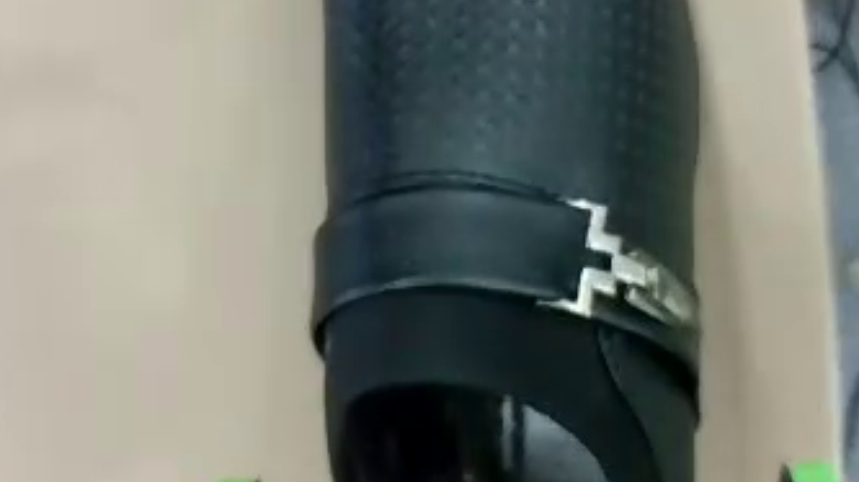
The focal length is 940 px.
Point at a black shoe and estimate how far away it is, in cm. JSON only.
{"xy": [504, 302], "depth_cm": 17.3}
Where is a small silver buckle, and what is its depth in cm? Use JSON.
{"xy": [630, 277], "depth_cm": 18.5}
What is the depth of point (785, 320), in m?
0.254
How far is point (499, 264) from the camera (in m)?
0.175
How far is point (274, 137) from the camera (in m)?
0.275
